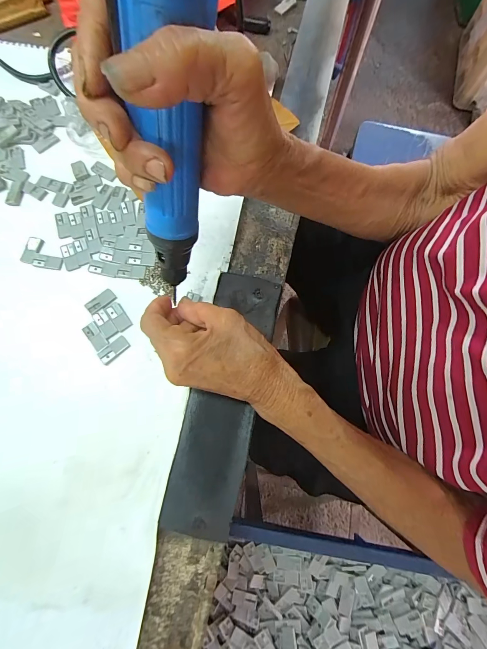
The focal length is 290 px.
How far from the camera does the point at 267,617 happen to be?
326mm

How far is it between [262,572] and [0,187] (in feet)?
1.712

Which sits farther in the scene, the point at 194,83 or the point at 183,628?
the point at 183,628

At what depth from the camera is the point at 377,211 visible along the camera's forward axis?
9.77 inches

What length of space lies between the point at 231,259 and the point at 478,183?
0.676 ft

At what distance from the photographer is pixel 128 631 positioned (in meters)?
0.211

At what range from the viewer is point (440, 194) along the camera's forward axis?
0.249m

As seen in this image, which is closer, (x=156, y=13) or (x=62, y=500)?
(x=156, y=13)

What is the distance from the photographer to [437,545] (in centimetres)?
19.9

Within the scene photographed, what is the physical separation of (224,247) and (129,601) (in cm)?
29.6

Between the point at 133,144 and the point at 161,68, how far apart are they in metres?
0.036

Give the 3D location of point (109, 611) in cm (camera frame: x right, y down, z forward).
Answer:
(-9.9, 21.2, 21.7)

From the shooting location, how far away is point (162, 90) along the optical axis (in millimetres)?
112

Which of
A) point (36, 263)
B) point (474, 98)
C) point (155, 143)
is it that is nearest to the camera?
point (155, 143)

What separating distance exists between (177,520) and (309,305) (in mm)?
337

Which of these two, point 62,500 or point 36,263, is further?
point 36,263

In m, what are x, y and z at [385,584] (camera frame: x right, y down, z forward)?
(0.158, 0.290, 0.327)

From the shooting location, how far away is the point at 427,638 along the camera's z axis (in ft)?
1.027

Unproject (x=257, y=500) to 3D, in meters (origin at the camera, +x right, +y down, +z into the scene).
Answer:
(0.022, 0.271, 0.451)

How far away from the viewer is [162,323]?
0.206 meters

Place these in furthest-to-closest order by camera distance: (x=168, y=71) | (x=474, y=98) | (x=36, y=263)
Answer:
(x=474, y=98)
(x=36, y=263)
(x=168, y=71)

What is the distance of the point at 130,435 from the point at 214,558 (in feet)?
0.376

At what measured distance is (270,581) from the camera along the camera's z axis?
13.25 inches
